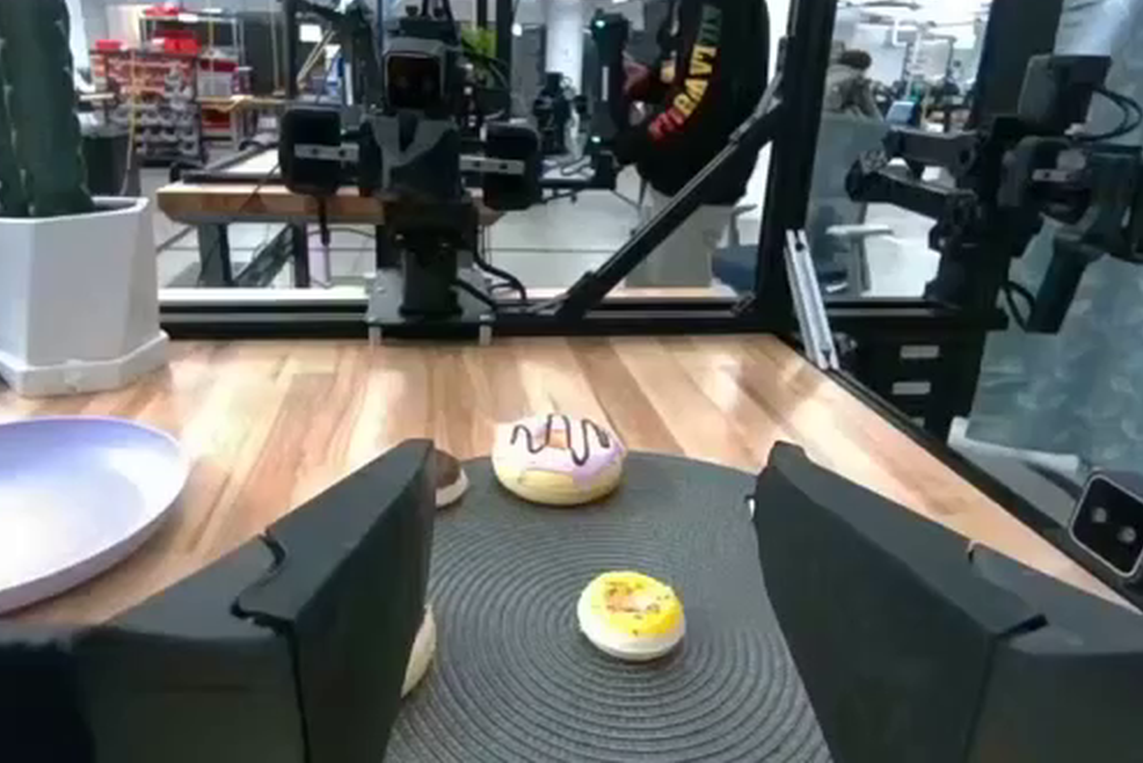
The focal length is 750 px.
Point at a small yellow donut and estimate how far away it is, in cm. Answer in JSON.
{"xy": [631, 611], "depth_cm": 33.6}
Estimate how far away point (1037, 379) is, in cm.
223.9
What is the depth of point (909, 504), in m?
0.487
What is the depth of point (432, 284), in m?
0.753
